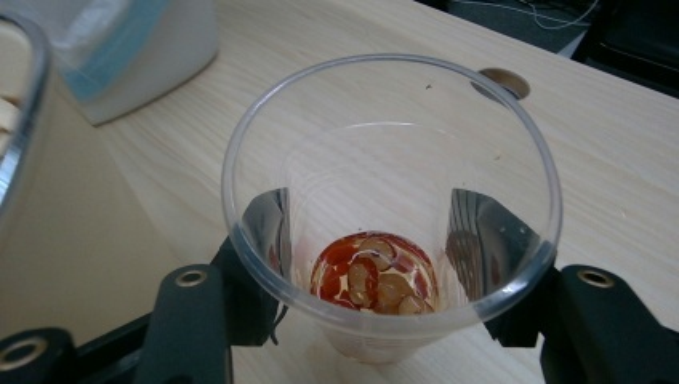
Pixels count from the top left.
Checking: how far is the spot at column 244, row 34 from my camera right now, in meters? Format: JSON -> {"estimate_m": 0.354}
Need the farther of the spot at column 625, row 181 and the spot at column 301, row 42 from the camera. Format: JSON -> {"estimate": "spot at column 301, row 42"}
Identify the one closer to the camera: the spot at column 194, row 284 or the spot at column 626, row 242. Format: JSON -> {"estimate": "spot at column 194, row 284"}
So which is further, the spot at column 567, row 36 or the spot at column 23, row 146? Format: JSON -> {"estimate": "spot at column 567, row 36"}
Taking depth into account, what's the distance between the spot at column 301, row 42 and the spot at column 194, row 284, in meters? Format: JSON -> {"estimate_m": 0.325}
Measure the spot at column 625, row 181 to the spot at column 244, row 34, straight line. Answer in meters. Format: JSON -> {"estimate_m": 0.353}
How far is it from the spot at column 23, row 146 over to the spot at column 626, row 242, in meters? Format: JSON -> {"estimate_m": 0.284}
